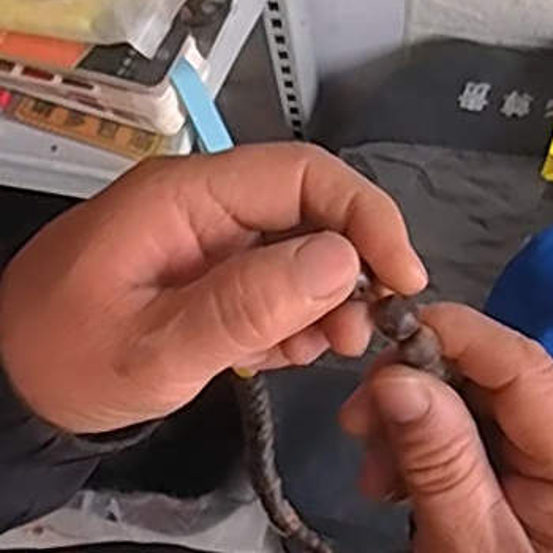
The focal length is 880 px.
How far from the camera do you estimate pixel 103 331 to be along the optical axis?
24.8 centimetres

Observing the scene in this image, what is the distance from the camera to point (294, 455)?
80.0 cm

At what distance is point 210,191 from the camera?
0.819 feet

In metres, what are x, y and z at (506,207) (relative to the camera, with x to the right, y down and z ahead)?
(0.228, -0.068, 0.861)

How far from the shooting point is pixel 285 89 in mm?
1042

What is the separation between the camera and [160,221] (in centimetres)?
24.9

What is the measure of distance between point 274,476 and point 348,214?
0.240 metres

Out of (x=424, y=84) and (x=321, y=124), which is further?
(x=321, y=124)

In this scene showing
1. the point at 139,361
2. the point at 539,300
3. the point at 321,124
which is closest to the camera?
the point at 139,361

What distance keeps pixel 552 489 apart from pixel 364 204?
10.0cm

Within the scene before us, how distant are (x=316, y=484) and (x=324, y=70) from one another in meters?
0.535

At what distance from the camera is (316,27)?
102.9cm

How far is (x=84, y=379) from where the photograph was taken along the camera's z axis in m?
0.252

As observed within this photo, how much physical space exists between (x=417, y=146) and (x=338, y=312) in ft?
2.338

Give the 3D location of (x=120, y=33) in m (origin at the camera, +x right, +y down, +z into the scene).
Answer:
(-0.112, -0.175, 0.659)

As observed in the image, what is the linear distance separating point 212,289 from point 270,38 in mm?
762

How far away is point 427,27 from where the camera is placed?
3.282ft

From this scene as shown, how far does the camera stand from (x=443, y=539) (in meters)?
0.256

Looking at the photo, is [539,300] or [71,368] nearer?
[71,368]

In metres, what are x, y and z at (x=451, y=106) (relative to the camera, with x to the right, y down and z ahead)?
(0.189, -0.183, 0.948)

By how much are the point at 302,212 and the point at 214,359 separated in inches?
1.94

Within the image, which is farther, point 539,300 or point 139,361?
point 539,300

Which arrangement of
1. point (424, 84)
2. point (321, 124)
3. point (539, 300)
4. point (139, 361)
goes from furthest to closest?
1. point (321, 124)
2. point (424, 84)
3. point (539, 300)
4. point (139, 361)
